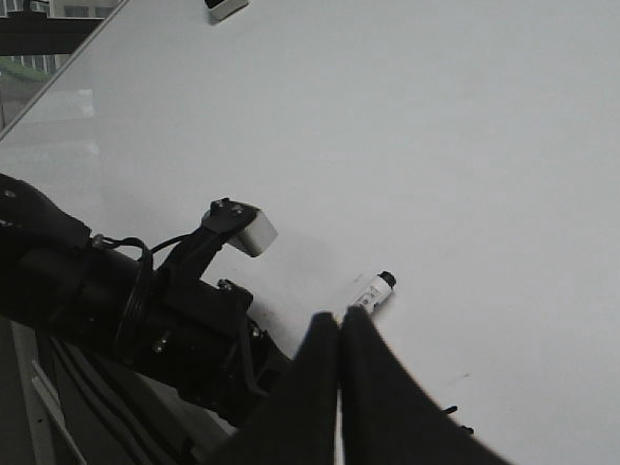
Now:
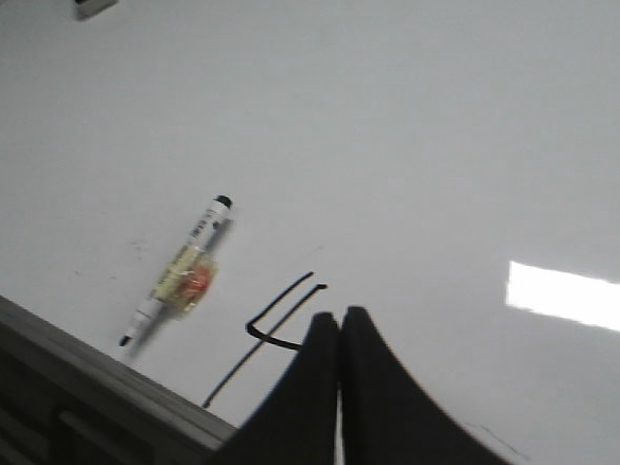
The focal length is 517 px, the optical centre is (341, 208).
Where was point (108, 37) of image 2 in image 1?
[239, 51]
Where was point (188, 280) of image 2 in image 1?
hidden
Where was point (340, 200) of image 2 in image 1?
[492, 313]
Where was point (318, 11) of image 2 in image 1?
[472, 41]
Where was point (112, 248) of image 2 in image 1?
hidden
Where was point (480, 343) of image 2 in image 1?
out of view
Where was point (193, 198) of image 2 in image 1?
[323, 273]
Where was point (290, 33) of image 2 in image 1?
[437, 68]
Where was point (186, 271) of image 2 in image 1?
hidden
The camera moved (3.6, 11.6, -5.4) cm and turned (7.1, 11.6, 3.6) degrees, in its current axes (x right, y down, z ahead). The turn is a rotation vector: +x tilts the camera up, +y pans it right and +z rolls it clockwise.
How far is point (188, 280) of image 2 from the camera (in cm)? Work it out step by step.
Same point in image 1: hidden, so can't triangulate
Depth ≈ 38.8 cm
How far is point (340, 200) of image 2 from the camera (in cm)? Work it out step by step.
Same point in image 1: (492, 313)
Lens distortion: small
Without the rotation = (492, 313) rotated by (-7.1, -11.6, -3.6) degrees = (394, 370)
Shift in y = 370 - 200 = 170 px
Pixels from centre = 370 - 208 = 162 px
Depth = (focal length · move down - pixels from centre · move ahead) / shift = (517 · 11.6 - 162 · (-5.4)) / 170 = (5997.2 - (-874.8)) / 170 = 6872 / 170 = 40.4 cm
